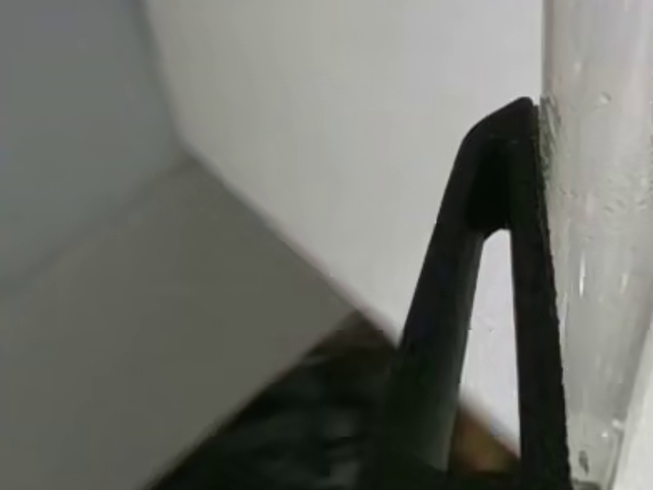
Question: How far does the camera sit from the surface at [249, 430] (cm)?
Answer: roughly 271.7 cm

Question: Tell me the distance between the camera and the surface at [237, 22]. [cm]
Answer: roughly 61.4 cm

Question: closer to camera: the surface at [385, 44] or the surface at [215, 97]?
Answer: the surface at [385, 44]

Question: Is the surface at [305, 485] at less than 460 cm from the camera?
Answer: yes

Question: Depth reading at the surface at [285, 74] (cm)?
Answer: roughly 60.1 cm

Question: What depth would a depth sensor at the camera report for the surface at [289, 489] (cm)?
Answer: roughly 301.9 cm

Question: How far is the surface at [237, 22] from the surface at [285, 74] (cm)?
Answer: roughly 4.3 cm

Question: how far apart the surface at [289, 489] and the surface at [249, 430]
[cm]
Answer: roughly 37.8 cm

